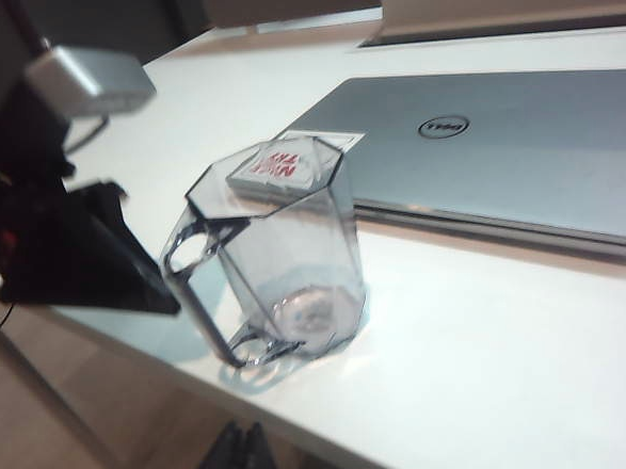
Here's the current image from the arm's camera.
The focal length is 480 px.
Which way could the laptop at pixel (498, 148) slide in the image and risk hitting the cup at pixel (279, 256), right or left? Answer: Left.
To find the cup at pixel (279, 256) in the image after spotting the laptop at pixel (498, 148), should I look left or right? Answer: Left.
